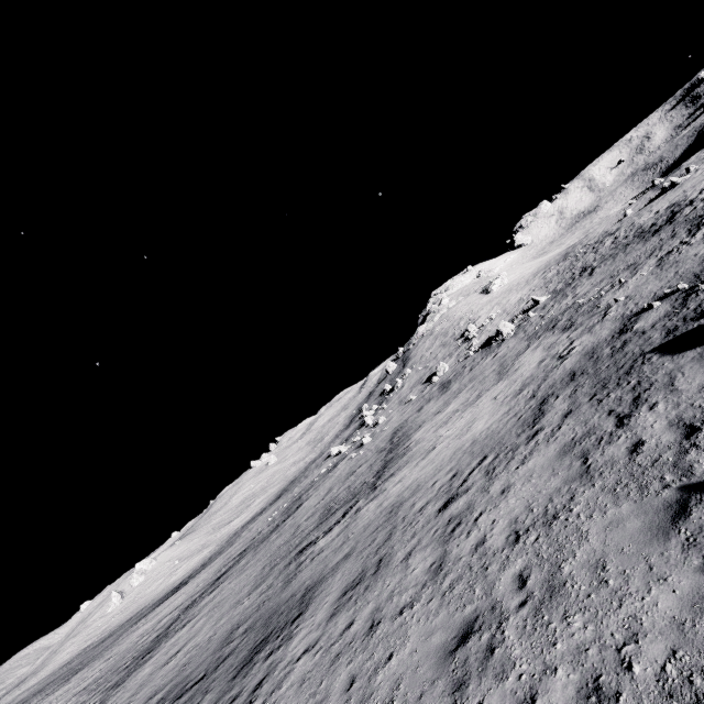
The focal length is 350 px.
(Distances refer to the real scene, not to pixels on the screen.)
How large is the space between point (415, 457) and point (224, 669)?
12.3 m

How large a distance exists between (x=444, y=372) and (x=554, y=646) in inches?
1635

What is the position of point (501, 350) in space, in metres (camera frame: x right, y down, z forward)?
(13.44, -0.15, 31.73)

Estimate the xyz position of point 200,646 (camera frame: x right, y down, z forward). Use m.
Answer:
(-6.94, 13.51, 16.16)

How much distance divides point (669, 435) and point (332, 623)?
31.5 ft

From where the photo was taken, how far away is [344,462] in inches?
1503

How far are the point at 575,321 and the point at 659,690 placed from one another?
21.4 metres

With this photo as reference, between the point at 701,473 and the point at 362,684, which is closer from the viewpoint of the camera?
the point at 701,473

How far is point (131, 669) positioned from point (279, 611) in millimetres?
15945

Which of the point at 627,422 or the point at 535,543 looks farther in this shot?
the point at 627,422

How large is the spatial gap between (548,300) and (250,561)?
36.9 metres

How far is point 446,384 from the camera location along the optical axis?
37.3 m

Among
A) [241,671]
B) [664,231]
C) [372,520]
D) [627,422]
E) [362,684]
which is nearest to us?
[362,684]

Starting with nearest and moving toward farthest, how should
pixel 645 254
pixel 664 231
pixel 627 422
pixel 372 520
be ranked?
pixel 627 422 → pixel 372 520 → pixel 645 254 → pixel 664 231

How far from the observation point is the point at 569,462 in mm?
8922

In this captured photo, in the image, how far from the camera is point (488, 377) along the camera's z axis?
25.0 metres

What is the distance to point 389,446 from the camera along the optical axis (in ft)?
93.4

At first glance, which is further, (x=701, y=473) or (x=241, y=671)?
(x=241, y=671)

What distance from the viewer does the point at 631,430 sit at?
27.3 ft

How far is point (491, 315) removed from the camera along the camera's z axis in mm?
55281

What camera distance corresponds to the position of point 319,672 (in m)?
8.26

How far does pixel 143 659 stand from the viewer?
2131 cm

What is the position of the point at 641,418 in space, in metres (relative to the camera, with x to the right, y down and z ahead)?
(6.99, 1.61, 8.49)
